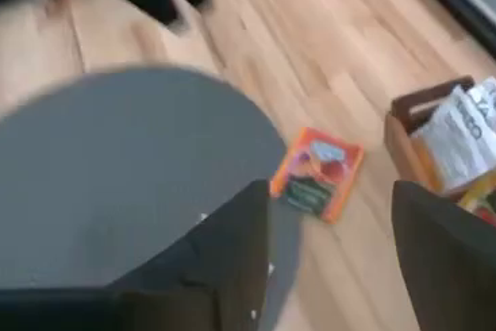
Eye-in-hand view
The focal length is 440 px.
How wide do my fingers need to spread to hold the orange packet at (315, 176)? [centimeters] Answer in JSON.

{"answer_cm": 6.5}

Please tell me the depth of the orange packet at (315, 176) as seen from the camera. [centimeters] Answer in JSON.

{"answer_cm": 39.2}

